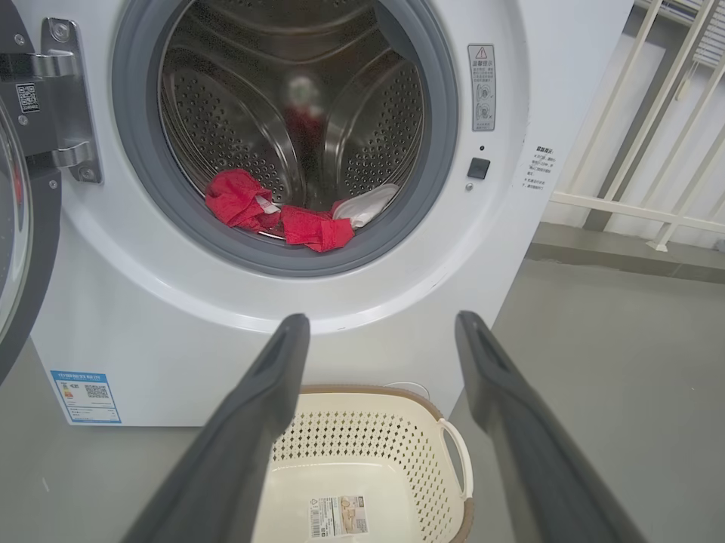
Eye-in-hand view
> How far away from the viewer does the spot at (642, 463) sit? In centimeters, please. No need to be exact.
67 cm.
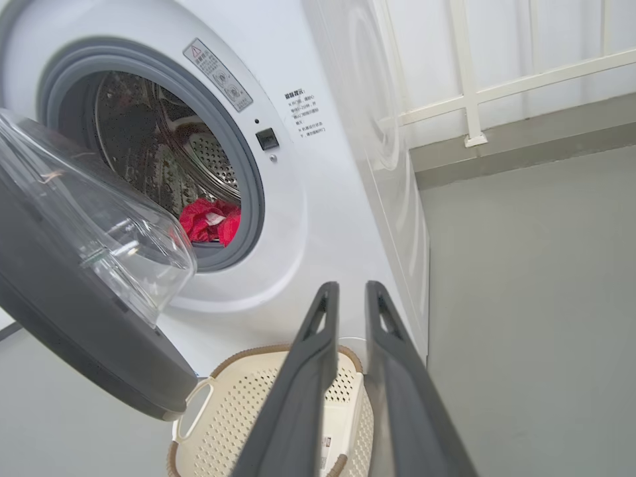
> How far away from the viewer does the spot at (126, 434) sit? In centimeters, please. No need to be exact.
77 cm.
